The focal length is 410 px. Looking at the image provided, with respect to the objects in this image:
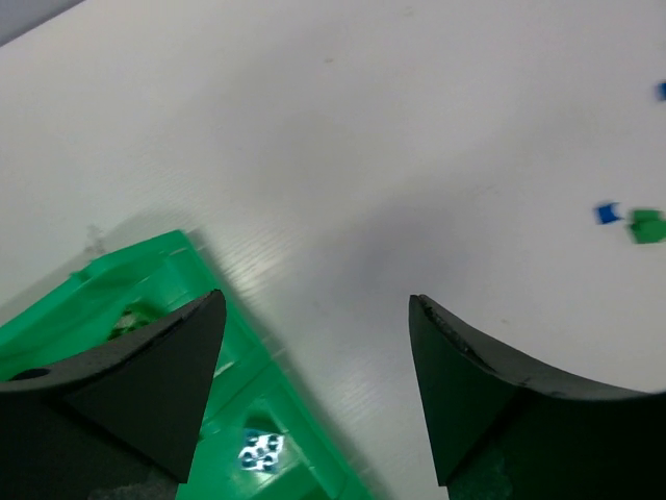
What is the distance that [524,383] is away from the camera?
0.231 ft

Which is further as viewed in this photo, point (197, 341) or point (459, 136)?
point (459, 136)

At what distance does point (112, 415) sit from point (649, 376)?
43.8 centimetres

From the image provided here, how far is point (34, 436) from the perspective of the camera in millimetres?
57

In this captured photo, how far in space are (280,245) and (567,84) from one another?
29.4cm

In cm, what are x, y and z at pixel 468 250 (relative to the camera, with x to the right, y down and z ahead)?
(11.8, -0.2, 35.0)

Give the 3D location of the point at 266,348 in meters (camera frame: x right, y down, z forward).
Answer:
(-0.053, 0.079, 0.335)

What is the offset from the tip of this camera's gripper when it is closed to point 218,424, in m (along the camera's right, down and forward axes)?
(-0.066, 0.090, 0.106)

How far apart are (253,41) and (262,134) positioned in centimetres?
8.1

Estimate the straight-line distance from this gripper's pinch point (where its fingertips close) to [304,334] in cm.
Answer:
19.6

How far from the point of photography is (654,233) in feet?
1.153

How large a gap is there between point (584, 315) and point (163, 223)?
0.369 metres

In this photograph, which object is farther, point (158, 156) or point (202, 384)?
point (158, 156)

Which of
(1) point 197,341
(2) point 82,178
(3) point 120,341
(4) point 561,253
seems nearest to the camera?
(3) point 120,341

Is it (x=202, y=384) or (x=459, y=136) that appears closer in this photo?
(x=202, y=384)

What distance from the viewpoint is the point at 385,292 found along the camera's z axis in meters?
0.344

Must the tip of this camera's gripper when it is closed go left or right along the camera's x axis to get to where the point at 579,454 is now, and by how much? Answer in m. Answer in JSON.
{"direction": "right", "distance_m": 0.039}

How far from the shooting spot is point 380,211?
1.134 ft

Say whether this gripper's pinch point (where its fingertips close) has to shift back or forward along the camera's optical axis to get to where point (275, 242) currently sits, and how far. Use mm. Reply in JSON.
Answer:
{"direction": "forward", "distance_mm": 189}

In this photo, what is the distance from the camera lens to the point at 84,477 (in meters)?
0.071

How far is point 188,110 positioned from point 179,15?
0.270 feet

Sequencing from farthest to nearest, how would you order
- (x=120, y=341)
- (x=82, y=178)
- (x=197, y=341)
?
(x=82, y=178) → (x=197, y=341) → (x=120, y=341)

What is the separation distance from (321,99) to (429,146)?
0.101 metres

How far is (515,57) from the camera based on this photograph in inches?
14.15

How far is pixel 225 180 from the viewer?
337 mm

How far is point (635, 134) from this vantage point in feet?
1.199

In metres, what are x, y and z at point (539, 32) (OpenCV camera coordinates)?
(0.187, -0.197, 0.362)
